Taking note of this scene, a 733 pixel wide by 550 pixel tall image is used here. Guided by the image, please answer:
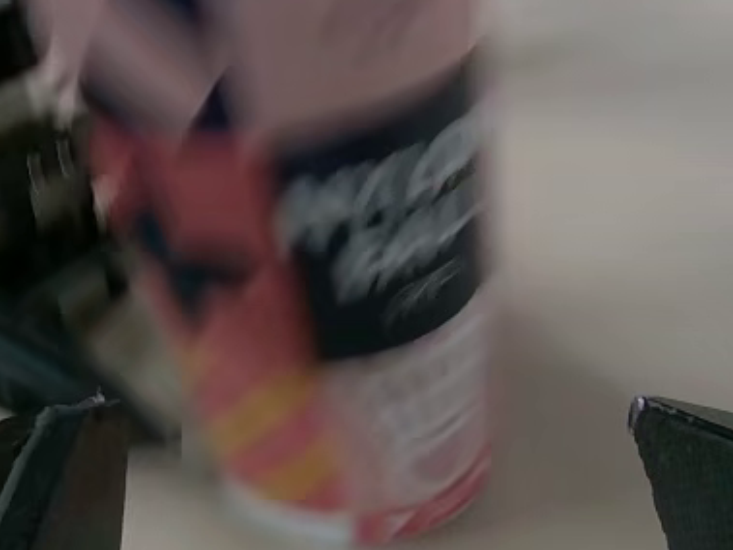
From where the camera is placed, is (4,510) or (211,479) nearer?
(4,510)

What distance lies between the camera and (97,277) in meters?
0.21

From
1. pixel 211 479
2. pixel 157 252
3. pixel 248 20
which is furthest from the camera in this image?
pixel 211 479

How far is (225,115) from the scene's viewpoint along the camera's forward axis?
9.4cm

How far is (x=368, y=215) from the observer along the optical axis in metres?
0.11

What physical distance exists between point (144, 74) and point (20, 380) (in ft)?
0.33

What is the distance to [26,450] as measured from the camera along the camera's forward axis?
0.07 meters

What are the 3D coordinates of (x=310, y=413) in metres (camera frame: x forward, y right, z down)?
(0.125, -0.009, 0.023)

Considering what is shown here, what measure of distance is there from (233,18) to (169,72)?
0.01 meters

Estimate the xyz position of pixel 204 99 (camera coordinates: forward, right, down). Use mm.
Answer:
(93, -20, -21)

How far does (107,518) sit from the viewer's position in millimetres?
83

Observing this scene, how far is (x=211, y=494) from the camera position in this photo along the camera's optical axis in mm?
161

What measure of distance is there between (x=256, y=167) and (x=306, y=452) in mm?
55

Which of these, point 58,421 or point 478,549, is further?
point 478,549

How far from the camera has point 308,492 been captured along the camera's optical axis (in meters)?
0.14

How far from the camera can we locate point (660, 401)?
99 mm

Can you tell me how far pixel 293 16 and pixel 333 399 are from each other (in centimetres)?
6.1

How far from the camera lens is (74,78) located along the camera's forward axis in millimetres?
98

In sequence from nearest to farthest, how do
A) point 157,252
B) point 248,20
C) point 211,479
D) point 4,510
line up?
point 4,510 < point 248,20 < point 157,252 < point 211,479

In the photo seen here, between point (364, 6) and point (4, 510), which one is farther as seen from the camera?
point (364, 6)

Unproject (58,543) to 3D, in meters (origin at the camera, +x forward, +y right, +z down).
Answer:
(0.065, -0.028, 0.024)

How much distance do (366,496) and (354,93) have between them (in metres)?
0.07
